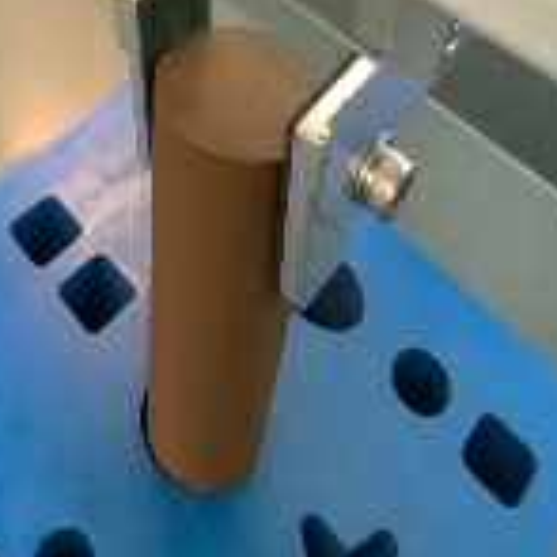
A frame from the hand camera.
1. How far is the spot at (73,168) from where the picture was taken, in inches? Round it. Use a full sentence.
From the lens, the spot at (73,168) is about 10 in away.
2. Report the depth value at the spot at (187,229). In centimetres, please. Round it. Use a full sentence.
Measured from the camera, the spot at (187,229) is 13 cm away.
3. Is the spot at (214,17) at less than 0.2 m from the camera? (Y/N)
N.
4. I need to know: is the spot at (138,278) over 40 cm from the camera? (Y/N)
N.
